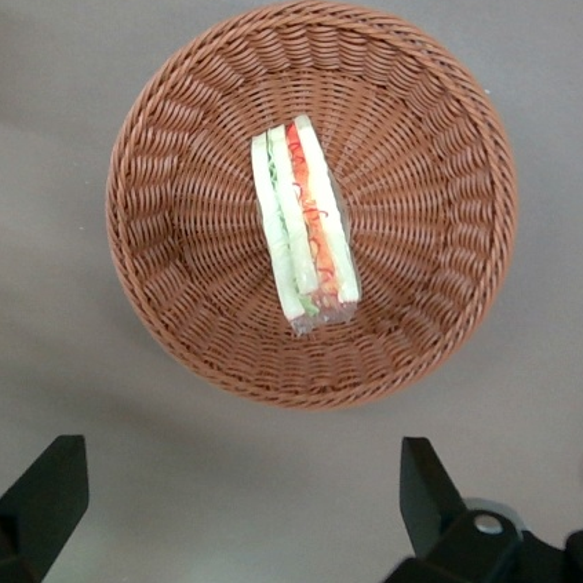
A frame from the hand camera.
1. For the sandwich at (305, 228) to end up at the basket at (174, 295), does it shift right or left?
left
2. Would a 600 millimetres advance of the gripper push its fingertips past the spot where they're even with the basket at (174, 295)?
yes
